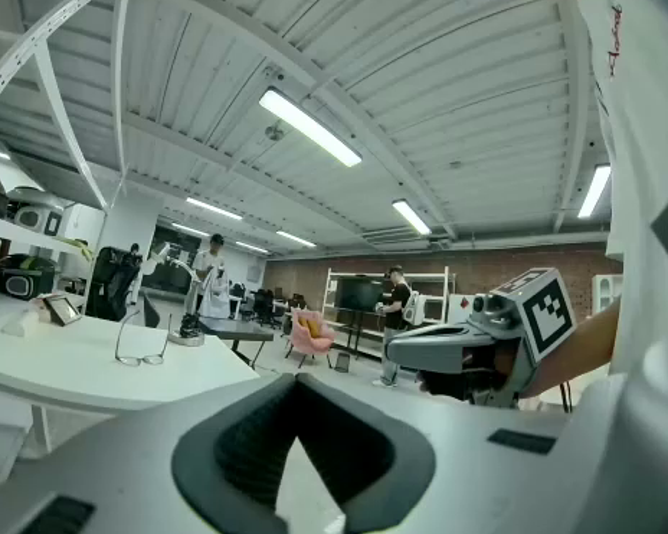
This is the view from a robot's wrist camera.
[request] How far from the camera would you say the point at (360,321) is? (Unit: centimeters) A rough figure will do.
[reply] 461
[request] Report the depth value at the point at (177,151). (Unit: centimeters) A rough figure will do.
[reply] 263
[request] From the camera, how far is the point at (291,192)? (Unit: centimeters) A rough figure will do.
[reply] 361
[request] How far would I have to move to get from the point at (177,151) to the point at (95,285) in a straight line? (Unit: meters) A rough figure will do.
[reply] 2.37
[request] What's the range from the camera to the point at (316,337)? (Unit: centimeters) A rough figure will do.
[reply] 342
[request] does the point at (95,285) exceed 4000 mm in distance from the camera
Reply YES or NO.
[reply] NO.
